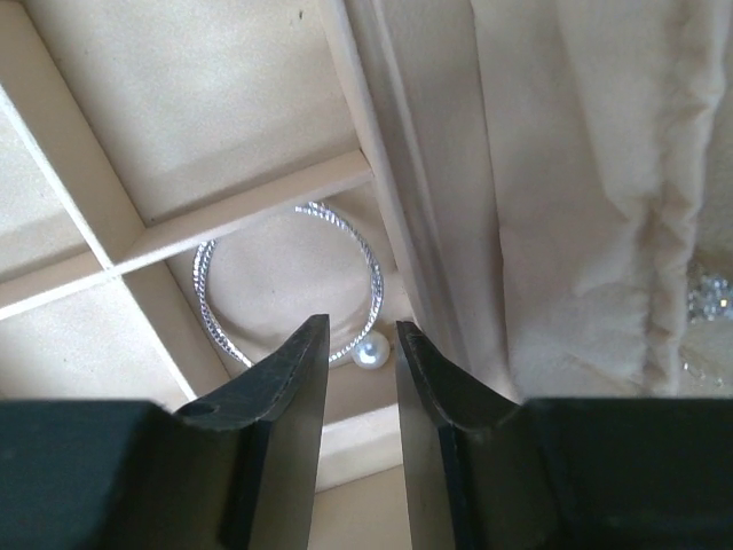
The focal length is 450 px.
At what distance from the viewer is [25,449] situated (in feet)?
0.10

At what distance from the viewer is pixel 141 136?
0.14m

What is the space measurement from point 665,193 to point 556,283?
4.1 cm

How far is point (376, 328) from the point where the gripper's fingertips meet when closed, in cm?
3.1

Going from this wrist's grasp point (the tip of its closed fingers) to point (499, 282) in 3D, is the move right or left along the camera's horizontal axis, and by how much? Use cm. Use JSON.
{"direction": "right", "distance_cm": 4.7}

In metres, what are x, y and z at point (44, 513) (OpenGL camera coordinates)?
(-0.021, -0.016, -0.029)

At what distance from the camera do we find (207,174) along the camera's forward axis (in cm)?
14.4

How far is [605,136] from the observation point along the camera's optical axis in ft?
0.42

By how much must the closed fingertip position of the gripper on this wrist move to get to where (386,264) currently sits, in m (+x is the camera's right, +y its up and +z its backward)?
(0.010, 0.022, -0.017)

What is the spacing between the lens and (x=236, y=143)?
141 millimetres

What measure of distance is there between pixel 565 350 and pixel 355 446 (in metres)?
0.10

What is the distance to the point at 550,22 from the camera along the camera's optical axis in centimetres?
11.6

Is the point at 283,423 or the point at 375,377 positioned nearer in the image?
the point at 283,423

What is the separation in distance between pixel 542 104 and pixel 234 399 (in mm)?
112

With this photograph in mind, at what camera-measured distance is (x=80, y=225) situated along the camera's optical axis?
0.391ft

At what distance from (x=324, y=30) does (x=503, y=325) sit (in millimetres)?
109

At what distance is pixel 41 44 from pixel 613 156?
0.535ft

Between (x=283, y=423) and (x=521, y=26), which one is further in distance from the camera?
(x=521, y=26)

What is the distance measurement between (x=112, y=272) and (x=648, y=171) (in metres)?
0.16

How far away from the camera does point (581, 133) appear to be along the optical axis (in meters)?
0.13

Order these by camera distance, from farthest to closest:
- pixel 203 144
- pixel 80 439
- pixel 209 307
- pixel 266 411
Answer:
1. pixel 209 307
2. pixel 203 144
3. pixel 266 411
4. pixel 80 439

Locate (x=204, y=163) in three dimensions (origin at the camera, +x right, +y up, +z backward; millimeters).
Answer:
(-52, 35, -142)

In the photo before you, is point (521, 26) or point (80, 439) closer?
point (80, 439)

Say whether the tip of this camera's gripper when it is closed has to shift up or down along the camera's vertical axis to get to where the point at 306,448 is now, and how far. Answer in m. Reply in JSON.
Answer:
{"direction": "down", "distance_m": 0.021}

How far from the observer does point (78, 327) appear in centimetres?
16.0

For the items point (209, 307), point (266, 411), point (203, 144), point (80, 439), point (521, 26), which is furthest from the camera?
point (209, 307)

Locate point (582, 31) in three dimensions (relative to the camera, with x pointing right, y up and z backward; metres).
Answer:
(0.056, 0.064, -0.117)
